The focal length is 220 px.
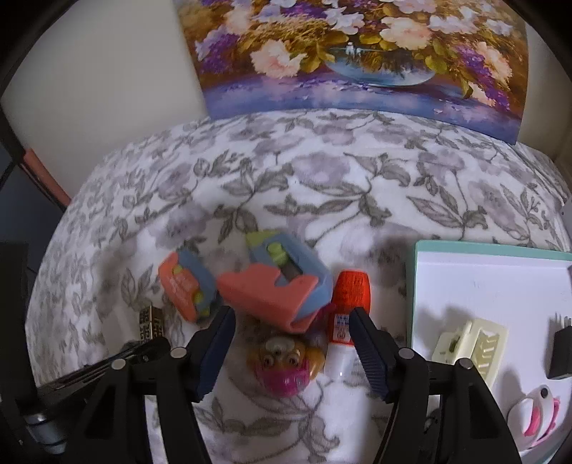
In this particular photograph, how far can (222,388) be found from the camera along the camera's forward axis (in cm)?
13.9

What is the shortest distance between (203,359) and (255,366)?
5.7 cm

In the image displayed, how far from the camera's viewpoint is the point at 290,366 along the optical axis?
112mm

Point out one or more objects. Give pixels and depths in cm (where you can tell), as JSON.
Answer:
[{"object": "black charger", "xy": [561, 349]}, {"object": "smaller orange-and-blue toy", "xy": [186, 285], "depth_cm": 16.5}, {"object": "orange cap", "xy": [348, 296], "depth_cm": 14.0}, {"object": "flower painting", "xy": [357, 53]}, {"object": "cream hair clip", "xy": [471, 342]}, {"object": "coral-and-blue toy block", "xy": [276, 289], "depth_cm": 12.3}]

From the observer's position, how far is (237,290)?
0.135 meters

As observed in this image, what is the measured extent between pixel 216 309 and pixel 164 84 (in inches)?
19.29

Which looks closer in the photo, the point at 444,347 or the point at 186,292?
the point at 444,347

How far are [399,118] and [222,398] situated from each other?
0.402 m

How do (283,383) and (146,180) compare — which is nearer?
(283,383)

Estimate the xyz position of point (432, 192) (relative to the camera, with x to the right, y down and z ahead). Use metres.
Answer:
(0.148, -0.061, 0.187)

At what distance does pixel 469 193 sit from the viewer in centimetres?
17.7

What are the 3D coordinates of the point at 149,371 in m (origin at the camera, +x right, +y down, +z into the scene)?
(-0.055, 0.047, 0.063)

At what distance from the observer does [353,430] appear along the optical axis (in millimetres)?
109

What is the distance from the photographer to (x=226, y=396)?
13.6 cm

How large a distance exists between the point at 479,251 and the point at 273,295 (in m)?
0.163

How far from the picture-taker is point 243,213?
21.4 cm

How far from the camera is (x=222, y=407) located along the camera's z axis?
131 mm

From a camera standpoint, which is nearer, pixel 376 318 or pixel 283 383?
pixel 283 383
